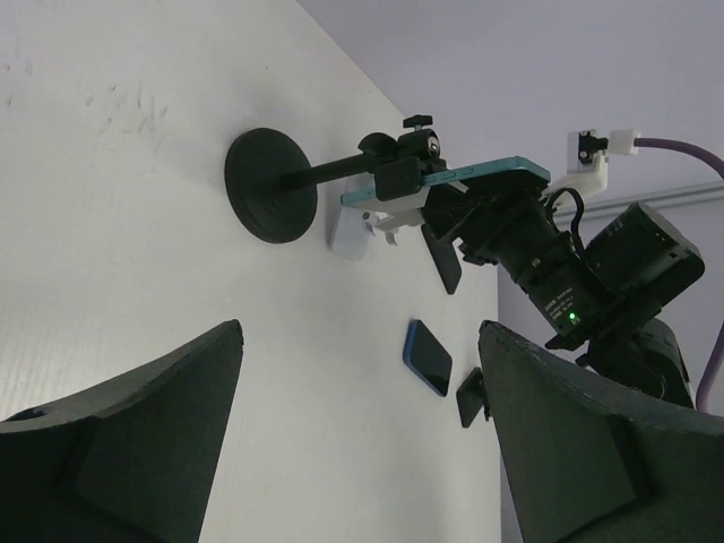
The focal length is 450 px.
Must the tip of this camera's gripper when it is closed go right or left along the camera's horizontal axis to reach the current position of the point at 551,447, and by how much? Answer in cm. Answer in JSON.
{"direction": "right", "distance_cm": 4.1}

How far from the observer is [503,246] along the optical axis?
371 millimetres

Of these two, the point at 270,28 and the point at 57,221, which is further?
the point at 270,28

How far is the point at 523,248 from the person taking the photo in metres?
0.362

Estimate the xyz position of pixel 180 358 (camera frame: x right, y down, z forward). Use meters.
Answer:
(-0.044, 0.019, 0.106)

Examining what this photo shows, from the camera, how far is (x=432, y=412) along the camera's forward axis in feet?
2.232

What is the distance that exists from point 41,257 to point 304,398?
0.265 meters

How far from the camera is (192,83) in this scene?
1.225 ft

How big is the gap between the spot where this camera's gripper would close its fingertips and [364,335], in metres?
0.402

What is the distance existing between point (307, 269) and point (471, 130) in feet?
1.380

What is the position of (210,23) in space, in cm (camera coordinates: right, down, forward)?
(-13.8, -22.9, 39.4)

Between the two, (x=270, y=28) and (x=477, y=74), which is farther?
(x=477, y=74)

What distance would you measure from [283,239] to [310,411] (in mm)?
178

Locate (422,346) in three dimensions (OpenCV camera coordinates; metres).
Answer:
(0.085, 0.100, 0.656)

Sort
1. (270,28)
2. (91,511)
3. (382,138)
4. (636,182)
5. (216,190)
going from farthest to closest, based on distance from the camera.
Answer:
(636,182)
(270,28)
(216,190)
(382,138)
(91,511)

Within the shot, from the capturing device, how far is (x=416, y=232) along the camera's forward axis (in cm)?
69.3

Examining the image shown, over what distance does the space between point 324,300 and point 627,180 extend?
0.705 meters

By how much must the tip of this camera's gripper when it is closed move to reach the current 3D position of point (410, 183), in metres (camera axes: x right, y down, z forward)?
(0.032, -0.081, 0.148)

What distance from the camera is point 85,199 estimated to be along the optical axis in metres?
0.294

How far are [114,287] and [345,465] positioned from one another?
12.46 inches

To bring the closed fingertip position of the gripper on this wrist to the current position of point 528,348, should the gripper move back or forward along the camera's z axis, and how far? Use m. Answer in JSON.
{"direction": "back", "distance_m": 0.038}

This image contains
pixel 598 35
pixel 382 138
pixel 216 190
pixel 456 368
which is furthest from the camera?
pixel 456 368

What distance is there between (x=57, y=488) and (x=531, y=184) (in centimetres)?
30.9

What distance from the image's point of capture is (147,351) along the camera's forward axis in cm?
32.1

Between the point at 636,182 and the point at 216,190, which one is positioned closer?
the point at 216,190

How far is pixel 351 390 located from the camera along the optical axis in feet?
1.692

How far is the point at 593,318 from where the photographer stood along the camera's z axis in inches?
13.72
